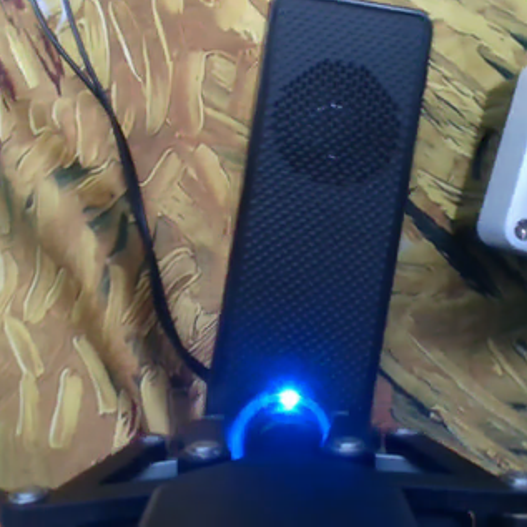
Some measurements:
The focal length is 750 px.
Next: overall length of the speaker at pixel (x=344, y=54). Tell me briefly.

13.8 centimetres end to end.

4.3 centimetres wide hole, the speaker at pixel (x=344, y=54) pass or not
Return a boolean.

false

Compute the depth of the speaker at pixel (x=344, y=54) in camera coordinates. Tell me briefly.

The camera is 26.2 centimetres from the speaker at pixel (x=344, y=54).

